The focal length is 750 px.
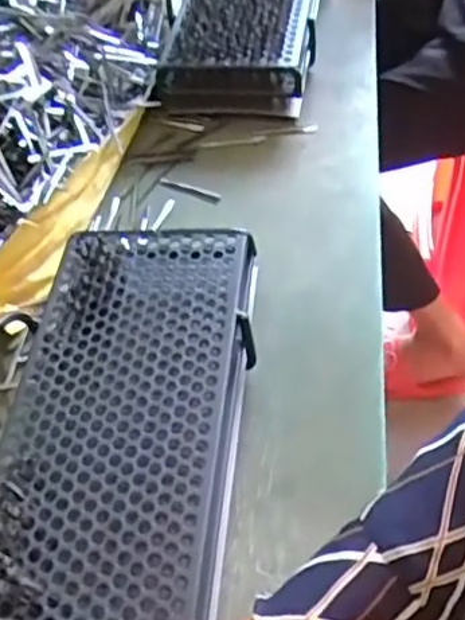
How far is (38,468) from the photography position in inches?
19.00

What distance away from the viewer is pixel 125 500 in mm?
464

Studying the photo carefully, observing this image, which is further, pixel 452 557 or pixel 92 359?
pixel 92 359

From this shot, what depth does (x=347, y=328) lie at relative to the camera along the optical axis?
62.2 centimetres

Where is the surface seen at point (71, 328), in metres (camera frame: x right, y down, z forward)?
(-0.116, 0.013, 0.554)

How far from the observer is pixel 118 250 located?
1.957 feet

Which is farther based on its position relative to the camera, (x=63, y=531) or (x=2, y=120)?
(x=2, y=120)

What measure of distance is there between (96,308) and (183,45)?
361 millimetres

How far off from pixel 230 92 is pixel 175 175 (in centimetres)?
11.8

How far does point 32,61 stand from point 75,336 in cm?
31.7

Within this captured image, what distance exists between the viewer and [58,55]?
76.9 centimetres

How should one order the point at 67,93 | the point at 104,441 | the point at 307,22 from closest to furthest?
the point at 104,441 → the point at 67,93 → the point at 307,22

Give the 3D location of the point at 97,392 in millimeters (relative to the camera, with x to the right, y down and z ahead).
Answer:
(-90, 54, 512)

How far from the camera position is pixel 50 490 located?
1.553 feet

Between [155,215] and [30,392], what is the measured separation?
258 mm

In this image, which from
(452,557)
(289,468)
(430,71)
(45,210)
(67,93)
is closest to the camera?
(452,557)

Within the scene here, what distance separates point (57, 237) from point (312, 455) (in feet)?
1.00

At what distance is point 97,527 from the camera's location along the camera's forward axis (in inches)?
17.91

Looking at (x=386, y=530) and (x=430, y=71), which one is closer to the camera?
(x=386, y=530)

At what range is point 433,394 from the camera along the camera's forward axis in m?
1.24

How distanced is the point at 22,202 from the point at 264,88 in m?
0.28

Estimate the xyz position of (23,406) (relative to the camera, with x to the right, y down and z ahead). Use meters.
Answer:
(-0.139, 0.064, 0.517)

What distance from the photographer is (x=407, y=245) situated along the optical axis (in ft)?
3.66
